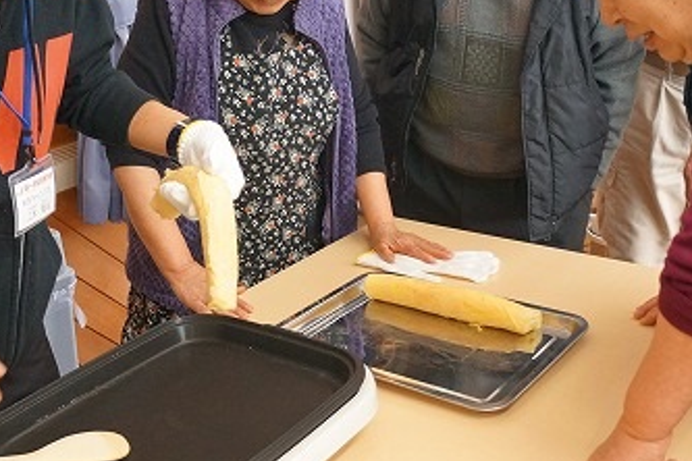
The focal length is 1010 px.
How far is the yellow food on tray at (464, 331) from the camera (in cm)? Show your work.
Opposite edges: (364, 316), (539, 342)
Real size ≈ 23.3 cm
Size in pixels = √((539 - 364)² + (342 - 316)²) = 177 px
Depth = focal length × real size / size in pixels = 1010 × 23.3 / 177 = 133.0 cm
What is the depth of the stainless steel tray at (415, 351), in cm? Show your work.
Opposite edges: (291, 316), (551, 367)
Real size ≈ 33.8 cm
Size in pixels = √((551 - 291)² + (367 - 316)²) = 265 px
Depth = focal length × real size / size in pixels = 1010 × 33.8 / 265 = 128.8 cm
